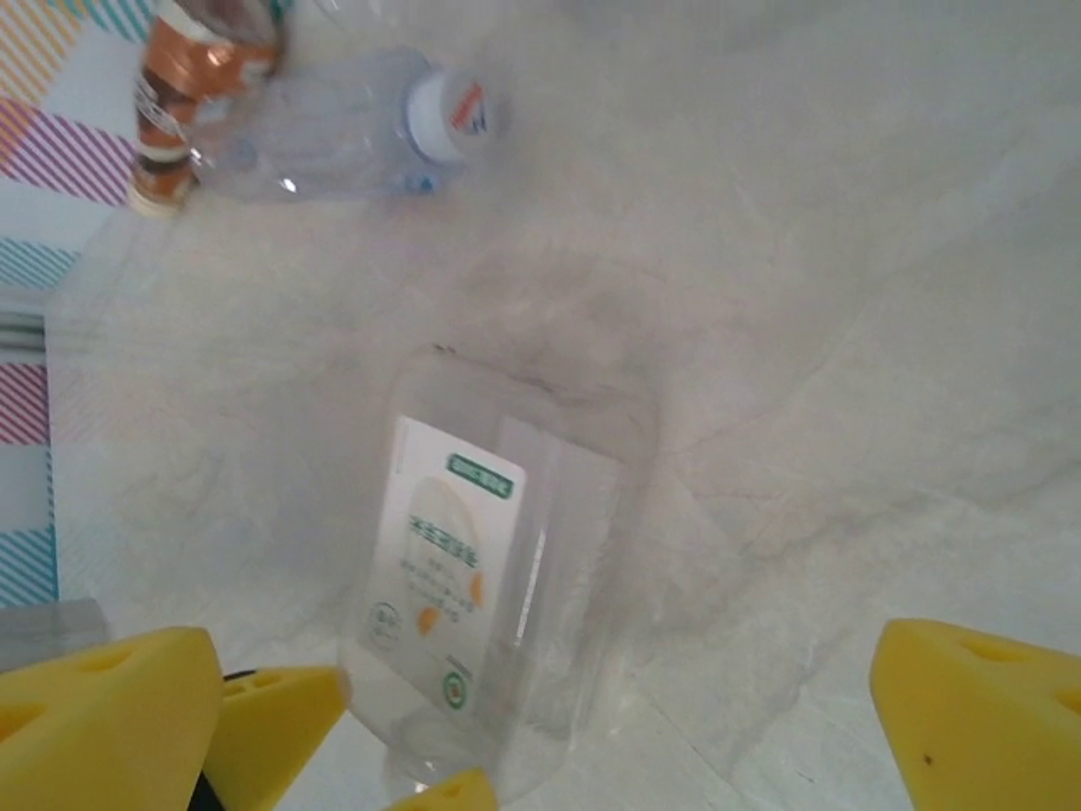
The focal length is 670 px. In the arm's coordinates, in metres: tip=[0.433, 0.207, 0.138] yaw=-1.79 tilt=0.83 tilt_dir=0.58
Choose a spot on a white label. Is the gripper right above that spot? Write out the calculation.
White label: pixel (451, 499)
Going straight down, the gripper lands at: (813, 552)
Offset right in the image: about -0.096 m
Offset up in the image: about 0.016 m
Image right, in the arm's axes = (cos(yaw), sin(yaw)) = (cos(-1.79), sin(-1.79)) = (-0.217, -0.976)
Image up, in the arm's axes = (-sin(yaw), cos(yaw)) = (0.976, -0.217)
Move = offset right * image right + offset up * image up = -0.096 * (-0.217, -0.976) + 0.016 * (0.976, -0.217) = (0.036, 0.090) m
Target = tip + move = (0.433, 0.207) + (0.036, 0.090) = (0.469, 0.297) m
Distance to move = sqrt(0.036^2 + 0.090^2) = 0.097 m
Lined up (within 0.02 m)? 0.097 >= 0.02, so no
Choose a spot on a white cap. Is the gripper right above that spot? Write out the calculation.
White cap: pixel (451, 122)
Going straight down, the gripper lands at: (813, 552)
Offset right in the image: about -0.107 m
Offset up in the image: about 0.150 m
Image right, in the arm's axes = (cos(yaw), sin(yaw)) = (cos(-1.79), sin(-1.79)) = (-0.217, -0.976)
Image up, in the arm's axes = (-sin(yaw), cos(yaw)) = (0.976, -0.217)
Move = offset right * image right + offset up * image up = -0.107 * (-0.217, -0.976) + 0.150 * (0.976, -0.217) = (0.170, 0.072) m
Target = tip + move = (0.433, 0.207) + (0.170, 0.072) = (0.603, 0.279) m
Distance to move = sqrt(0.170^2 + 0.072^2) = 0.185 m
Lined up (within 0.02 m)? 0.185 >= 0.02, so no
